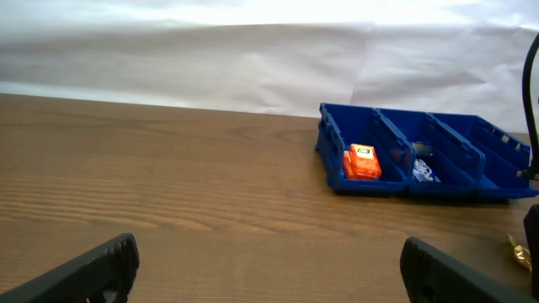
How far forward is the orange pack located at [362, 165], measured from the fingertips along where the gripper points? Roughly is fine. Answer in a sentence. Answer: To be level with the orange pack located at [362, 165], the gripper must still advance 11in.
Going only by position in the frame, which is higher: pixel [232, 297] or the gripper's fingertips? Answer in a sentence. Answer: In the frame, the gripper's fingertips appear higher than pixel [232, 297].
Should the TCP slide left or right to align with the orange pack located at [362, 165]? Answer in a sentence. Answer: Relative to the gripper, the orange pack located at [362, 165] is on the right.
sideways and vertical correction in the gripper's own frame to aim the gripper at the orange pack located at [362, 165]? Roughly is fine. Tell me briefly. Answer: The gripper should go 5in right and 5in down.
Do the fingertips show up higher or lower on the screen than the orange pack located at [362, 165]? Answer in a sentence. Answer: The fingertips are lower in the photo.
